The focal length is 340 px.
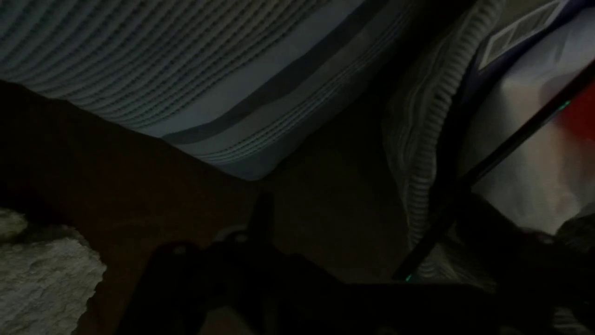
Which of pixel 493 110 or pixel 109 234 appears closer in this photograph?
pixel 493 110

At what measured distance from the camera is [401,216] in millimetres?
463

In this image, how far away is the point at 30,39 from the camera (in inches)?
6.55

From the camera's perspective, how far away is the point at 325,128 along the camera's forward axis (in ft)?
1.381

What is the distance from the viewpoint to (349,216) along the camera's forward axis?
0.461 metres

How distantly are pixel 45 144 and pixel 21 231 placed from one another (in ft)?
0.349

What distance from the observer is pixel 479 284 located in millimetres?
262

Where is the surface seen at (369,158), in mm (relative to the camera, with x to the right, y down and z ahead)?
(88, -13, 436)

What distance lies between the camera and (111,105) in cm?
24.4

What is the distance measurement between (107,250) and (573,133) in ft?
1.770

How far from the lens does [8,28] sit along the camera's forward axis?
0.158m

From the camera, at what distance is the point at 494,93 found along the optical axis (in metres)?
0.247

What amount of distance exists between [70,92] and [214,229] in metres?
0.278

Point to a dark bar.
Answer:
(515, 140)

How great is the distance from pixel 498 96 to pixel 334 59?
122 mm

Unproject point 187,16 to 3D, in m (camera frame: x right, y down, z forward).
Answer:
(-0.062, -0.083, 0.187)

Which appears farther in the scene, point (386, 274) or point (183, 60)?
point (386, 274)

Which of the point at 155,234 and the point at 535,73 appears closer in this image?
the point at 535,73
